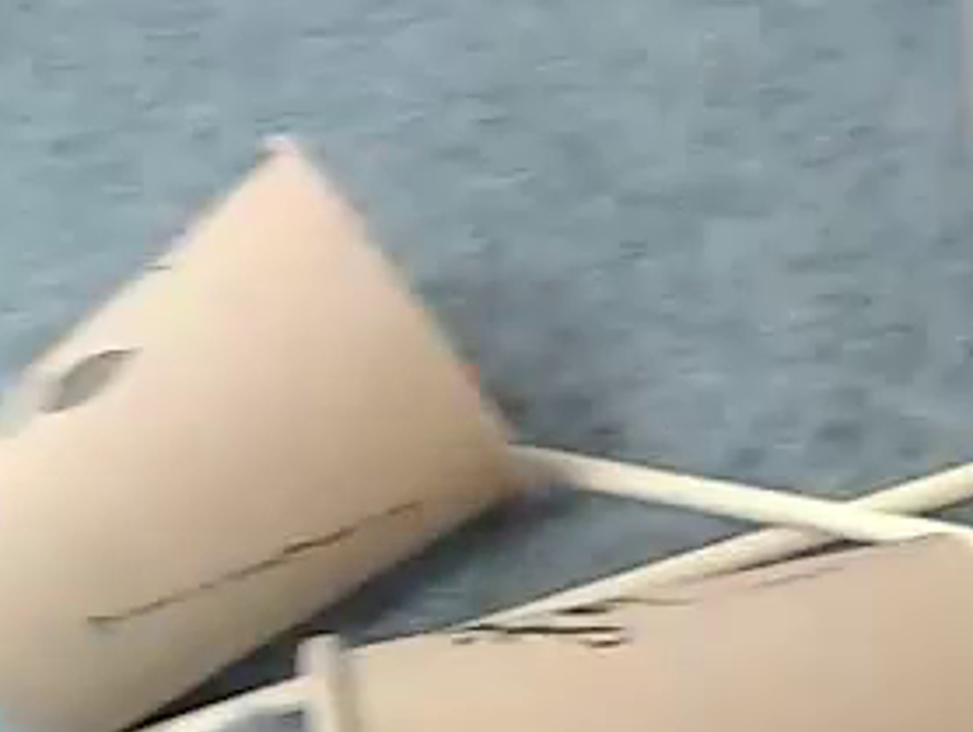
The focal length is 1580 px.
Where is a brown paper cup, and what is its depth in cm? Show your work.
Position in the image: (257, 429)
Edge pixels: (74, 329), (287, 624)
Size in pixels = √((287 − 74)² + (624 − 329)²) = 364 px
Physical size ≈ 6.0 cm
Distance from the camera = focal length × physical size / size in pixels = 1580 × 6.0 / 364 = 26.0 cm
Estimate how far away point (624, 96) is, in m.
0.345
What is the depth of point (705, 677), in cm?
20.2
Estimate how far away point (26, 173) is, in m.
0.365
